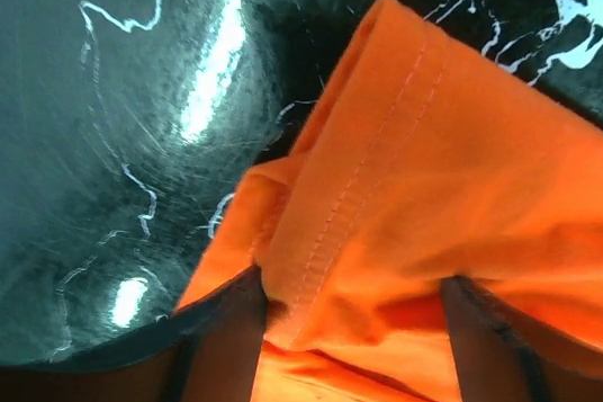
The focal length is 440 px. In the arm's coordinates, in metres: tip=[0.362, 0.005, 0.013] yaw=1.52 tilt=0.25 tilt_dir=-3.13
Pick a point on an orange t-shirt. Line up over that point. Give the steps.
Orange t-shirt: pixel (474, 208)
Spot straight below the gripper: (356, 281)
Gap right in the image ≈ 0.031 m
Gap up in the image ≈ 0.038 m
Image right, in the arm's axes = (cos(yaw), sin(yaw)) = (cos(1.52), sin(1.52)) = (0.051, 0.999)
Image up, in the arm's axes = (-sin(yaw), cos(yaw)) = (-0.999, 0.051)
Move = gap right * image right + gap up * image up = 0.031 * (0.051, 0.999) + 0.038 * (-0.999, 0.051) = (-0.036, 0.033) m
New position = tip + move = (0.362, 0.005) + (-0.036, 0.033) = (0.326, 0.038) m
Distance to move = sqrt((-0.036)^2 + 0.033^2) = 0.049 m
Already lined up (within 0.02 m)? 0.049 >= 0.02, so no
